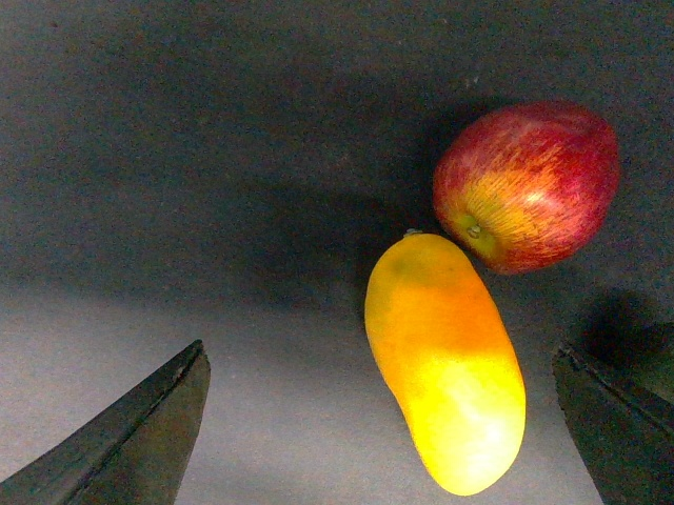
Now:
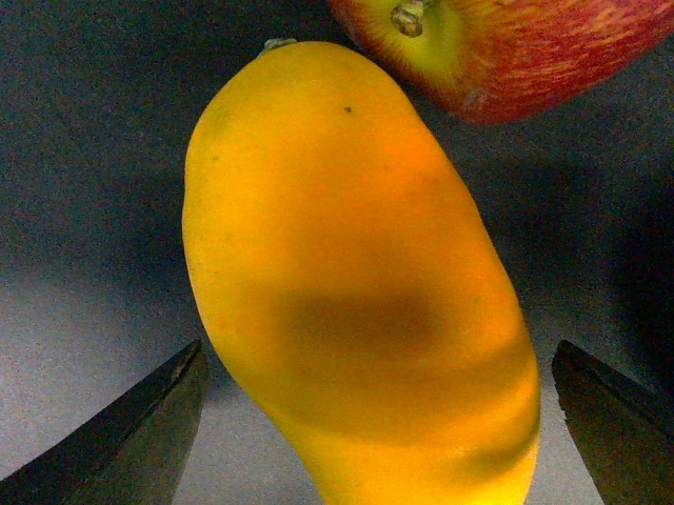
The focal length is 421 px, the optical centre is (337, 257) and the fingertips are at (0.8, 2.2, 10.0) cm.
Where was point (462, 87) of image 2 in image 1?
[495, 261]
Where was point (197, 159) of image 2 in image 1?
[386, 280]
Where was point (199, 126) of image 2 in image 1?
[384, 265]
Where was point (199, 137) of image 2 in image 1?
[384, 270]
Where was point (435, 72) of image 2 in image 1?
[482, 252]
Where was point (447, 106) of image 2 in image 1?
[487, 266]
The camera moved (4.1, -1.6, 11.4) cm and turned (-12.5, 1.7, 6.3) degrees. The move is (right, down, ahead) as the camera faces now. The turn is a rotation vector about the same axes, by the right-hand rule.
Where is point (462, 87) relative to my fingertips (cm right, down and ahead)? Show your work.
In image 1: (495, 261)
Lens distortion: small
Without the rotation = (495, 261) rotated by (12.5, -1.7, -6.3) degrees = (479, 151)
Parallax in y = 151 − 87 = 64 px
Pixels from centre = 151 − 257 = -106 px
Depth = (focal length × move down − pixels from centre × move ahead) / parallax = (421 × (-1.6) − (-106) × 11.4) / 64 = (-673.6 − (-1208.4)) / 64 = 534.8 / 64 = 8.4 cm
Right of the camera = (x − centre x) × depth / focal length = (462 − 337) × 8.4 / 421 = 2.5 cm
Down from the camera = (y − centre y) × depth / focal length = (87 − 257) × 8.4 / 421 = -3.4 cm
From the fingertips = (right, down, depth) − fingertips = (2.5, -3.4, 8.4) − (0.8, 2.2, 10.0) = (1.7, -5.6, -1.6) cm
Would the fingertips close on that exact spot? no
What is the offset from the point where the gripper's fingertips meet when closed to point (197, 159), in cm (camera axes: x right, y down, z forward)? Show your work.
In image 1: (386, 280)
Lens distortion: small
Without the rotation = (386, 280) rotated by (12.5, -1.7, -6.3) degrees = (371, 183)
Parallax in x = 371 − 197 = 174 px
Pixels from centre = 371 − 337 = 34 px
Depth = (focal length × move right − pixels from centre × move ahead) / parallax = (421 × 4.1 − 34 × 11.4) / 174 = (1726.1 − 387.6) / 174 = 1338.5 / 174 = 7.7 cm
Right of the camera = (x − centre x) × depth / focal length = (197 − 337) × 7.7 / 421 = -2.6 cm
Down from the camera = (y − centre y) × depth / focal length = (159 − 257) × 7.7 / 421 = -1.8 cm
From the fingertips = (right, down, depth) − fingertips = (-2.6, -1.8, 7.7) − (0.8, 2.2, 10.0) = (-3.4, -4.0, -2.3) cm
Would the fingertips close on that exact spot? no
